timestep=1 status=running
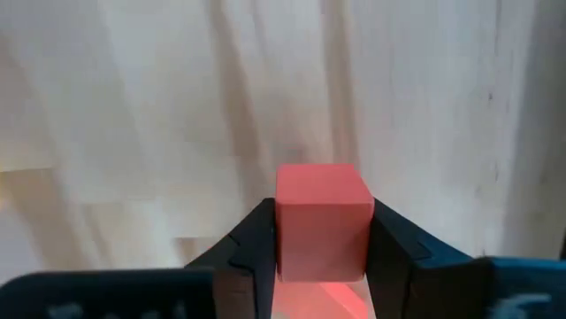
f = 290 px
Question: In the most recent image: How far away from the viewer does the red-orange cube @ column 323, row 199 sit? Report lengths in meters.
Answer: 0.082

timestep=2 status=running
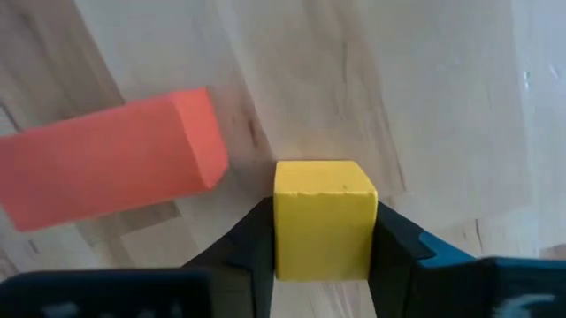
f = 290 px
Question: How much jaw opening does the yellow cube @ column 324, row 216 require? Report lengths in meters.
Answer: 0.029

